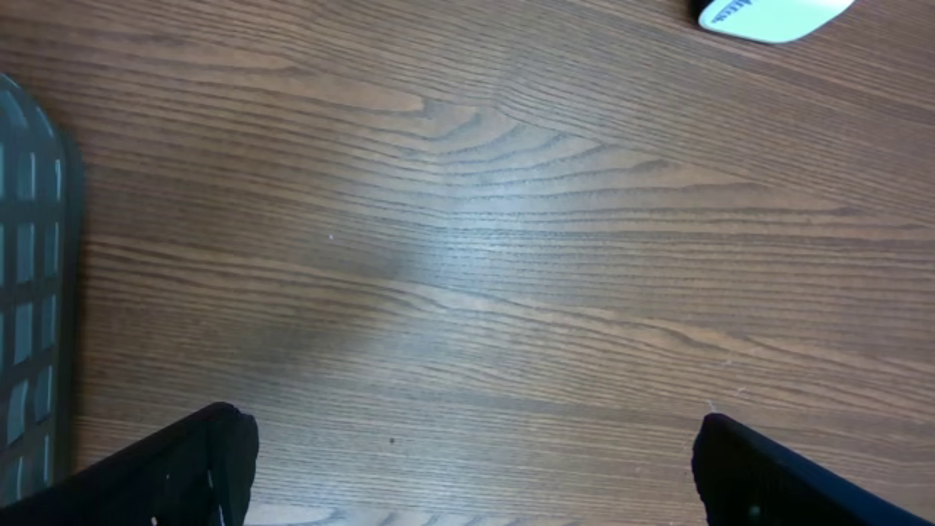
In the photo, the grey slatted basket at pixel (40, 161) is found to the left of the gripper.
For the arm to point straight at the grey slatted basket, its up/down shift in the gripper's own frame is 1.8 centimeters up.
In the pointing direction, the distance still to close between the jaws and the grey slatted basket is 14.9 centimeters.
